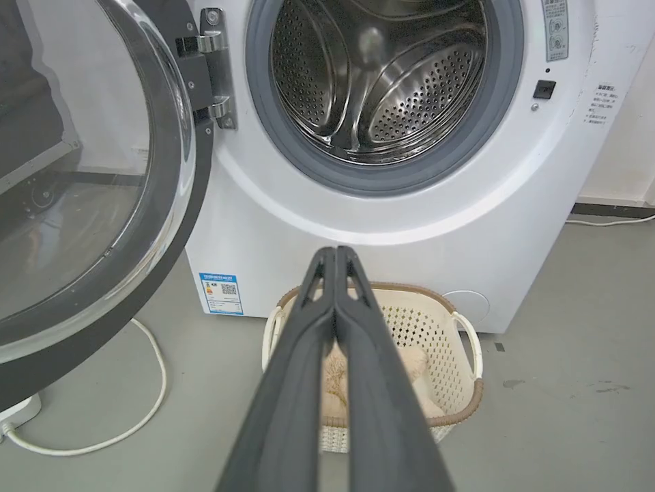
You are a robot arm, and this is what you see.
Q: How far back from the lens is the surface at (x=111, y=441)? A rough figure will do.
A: 52 cm
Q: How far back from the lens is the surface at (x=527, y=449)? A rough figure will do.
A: 51 cm
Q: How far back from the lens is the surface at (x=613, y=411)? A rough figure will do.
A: 55 cm
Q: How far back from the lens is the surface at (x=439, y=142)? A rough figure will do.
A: 48 cm
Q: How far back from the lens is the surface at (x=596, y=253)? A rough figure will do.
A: 90 cm
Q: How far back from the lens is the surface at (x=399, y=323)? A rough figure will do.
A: 62 cm
